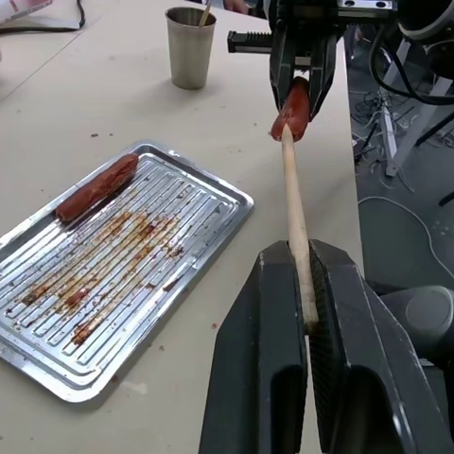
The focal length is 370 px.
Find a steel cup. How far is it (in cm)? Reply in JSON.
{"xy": [191, 47], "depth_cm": 43.6}
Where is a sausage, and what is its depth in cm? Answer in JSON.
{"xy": [291, 105], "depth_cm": 22.7}
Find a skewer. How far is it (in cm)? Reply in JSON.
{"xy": [293, 208], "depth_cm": 11.6}
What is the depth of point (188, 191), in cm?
36.0
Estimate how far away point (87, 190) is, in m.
0.313
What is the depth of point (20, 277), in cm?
26.9
